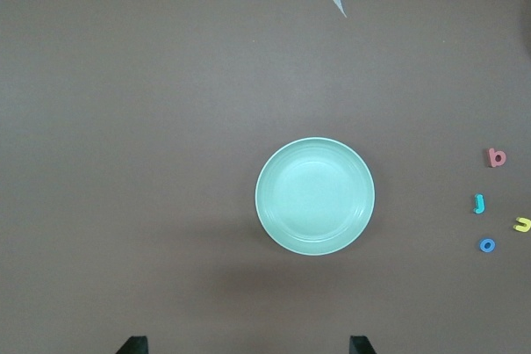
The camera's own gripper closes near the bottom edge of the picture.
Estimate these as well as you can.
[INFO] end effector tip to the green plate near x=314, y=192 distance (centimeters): 44
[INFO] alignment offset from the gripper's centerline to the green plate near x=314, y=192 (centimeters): right 8 and up 6
